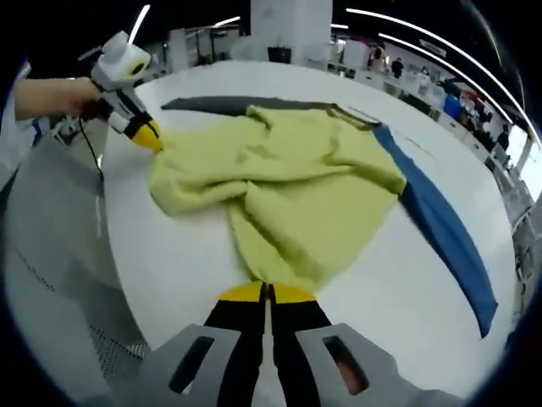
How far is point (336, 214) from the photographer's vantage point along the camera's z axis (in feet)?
0.565

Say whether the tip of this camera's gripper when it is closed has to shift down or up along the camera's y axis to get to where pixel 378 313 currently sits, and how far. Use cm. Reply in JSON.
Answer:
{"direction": "down", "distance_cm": 3.8}

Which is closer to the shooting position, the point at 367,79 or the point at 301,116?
the point at 301,116

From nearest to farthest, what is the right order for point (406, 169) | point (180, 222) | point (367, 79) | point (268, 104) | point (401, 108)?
point (180, 222) → point (406, 169) → point (268, 104) → point (401, 108) → point (367, 79)

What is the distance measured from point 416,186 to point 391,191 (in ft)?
0.176

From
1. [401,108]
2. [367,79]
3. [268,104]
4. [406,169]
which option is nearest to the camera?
[406,169]

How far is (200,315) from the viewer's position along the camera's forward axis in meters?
0.114

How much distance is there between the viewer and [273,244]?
6.02 inches

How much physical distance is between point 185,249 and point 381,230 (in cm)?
19.9

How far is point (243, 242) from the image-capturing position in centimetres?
15.1

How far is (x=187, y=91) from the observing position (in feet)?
1.750

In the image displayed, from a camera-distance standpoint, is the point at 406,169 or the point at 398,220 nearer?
the point at 398,220

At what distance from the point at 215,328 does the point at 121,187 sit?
0.257 metres

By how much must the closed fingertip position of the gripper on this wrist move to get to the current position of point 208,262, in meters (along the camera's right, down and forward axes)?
(-0.063, -0.005, 0.016)

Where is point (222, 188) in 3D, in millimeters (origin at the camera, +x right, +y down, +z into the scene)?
(-44, -15, 168)

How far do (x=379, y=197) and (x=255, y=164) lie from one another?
0.509 feet

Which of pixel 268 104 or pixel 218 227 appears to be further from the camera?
pixel 268 104

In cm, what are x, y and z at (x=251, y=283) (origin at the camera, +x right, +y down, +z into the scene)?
(-1.1, 5.0, 10.5)

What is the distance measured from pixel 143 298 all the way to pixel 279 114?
1.164 feet

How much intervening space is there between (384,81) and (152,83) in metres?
2.394

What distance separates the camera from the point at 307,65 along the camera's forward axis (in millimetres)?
2169

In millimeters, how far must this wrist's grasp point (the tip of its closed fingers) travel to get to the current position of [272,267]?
14

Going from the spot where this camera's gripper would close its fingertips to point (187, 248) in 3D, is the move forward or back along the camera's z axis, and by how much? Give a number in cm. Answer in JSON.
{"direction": "forward", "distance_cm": 2.4}

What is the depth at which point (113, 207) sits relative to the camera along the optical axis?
0.592ft

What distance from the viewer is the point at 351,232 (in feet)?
0.520

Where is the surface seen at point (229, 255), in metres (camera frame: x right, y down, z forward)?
(-0.033, 0.045, 0.149)

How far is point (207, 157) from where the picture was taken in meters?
0.231
